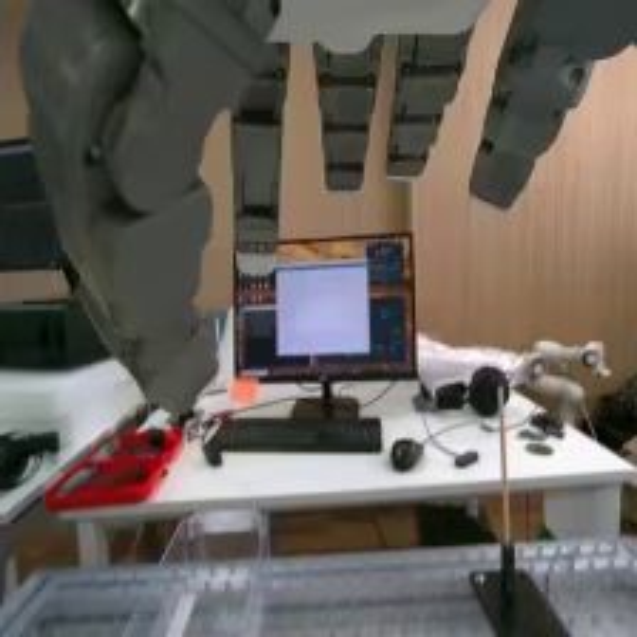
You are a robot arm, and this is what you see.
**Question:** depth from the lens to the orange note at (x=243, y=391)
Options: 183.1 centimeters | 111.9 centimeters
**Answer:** 111.9 centimeters

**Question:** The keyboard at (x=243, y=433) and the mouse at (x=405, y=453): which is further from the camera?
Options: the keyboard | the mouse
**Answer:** the keyboard

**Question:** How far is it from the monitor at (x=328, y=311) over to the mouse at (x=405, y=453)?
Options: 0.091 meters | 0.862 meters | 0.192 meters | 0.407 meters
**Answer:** 0.407 meters

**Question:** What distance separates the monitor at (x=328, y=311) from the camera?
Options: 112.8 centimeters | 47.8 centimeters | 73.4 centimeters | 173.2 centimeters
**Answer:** 112.8 centimeters

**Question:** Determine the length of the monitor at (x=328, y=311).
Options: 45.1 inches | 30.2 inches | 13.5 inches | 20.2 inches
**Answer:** 20.2 inches

